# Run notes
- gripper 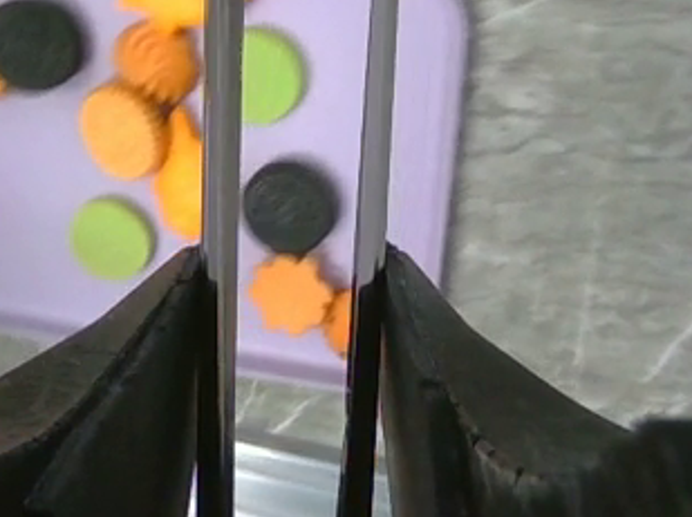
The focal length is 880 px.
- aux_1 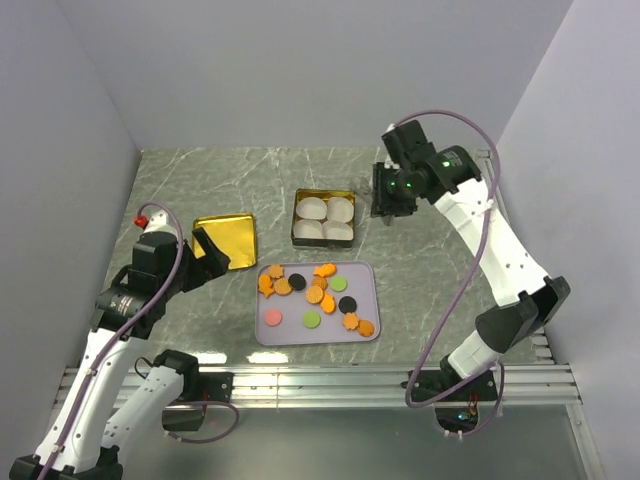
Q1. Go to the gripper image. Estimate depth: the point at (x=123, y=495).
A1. About 9.1 cm from the camera.

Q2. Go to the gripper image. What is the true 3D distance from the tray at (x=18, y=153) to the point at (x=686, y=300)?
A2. Somewhere around 33.6 cm.

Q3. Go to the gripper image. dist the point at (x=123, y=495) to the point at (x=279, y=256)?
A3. About 34.2 cm apart.

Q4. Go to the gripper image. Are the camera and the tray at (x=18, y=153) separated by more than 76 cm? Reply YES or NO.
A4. NO.

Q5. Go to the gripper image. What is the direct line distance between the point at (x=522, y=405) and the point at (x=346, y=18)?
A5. roughly 32.3 cm

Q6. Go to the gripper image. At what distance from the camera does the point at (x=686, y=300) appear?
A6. Depth: 41.8 cm.

